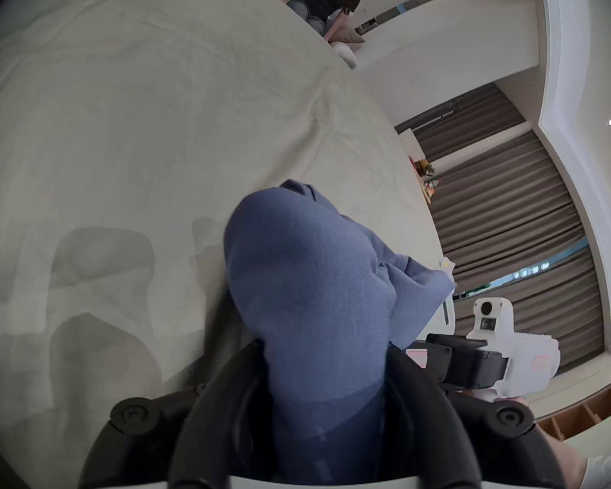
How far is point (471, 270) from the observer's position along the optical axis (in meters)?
2.403

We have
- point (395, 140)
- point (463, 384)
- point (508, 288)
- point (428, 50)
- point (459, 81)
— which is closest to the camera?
point (463, 384)

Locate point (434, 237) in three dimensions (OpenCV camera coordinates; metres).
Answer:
(0.427, -0.020, 0.654)

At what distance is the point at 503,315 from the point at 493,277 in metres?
3.018

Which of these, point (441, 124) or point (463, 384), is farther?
point (441, 124)

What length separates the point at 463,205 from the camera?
255.3cm

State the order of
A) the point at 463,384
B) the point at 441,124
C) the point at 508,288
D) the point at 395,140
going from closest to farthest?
the point at 463,384 < the point at 395,140 < the point at 508,288 < the point at 441,124

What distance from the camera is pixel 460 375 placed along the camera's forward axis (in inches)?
5.51

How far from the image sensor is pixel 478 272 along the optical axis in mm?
2340

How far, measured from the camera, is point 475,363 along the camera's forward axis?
131 mm

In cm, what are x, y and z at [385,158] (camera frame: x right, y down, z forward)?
(18.8, -20.4, 47.7)

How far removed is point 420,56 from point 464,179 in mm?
2042

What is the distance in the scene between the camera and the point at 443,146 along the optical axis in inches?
110.21

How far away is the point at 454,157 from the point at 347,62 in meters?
2.257

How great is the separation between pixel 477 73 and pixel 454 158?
1581 mm

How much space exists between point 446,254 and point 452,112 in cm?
239.4

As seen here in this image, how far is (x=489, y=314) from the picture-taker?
18.8 cm

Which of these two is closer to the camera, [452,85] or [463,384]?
[463,384]

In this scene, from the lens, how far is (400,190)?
476mm

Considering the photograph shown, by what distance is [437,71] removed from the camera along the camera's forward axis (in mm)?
1305

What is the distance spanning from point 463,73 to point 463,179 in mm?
1702

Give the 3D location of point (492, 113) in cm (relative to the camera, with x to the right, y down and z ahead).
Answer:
(287.4, -204.1, 221.8)

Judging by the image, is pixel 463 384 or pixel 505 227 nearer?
pixel 463 384
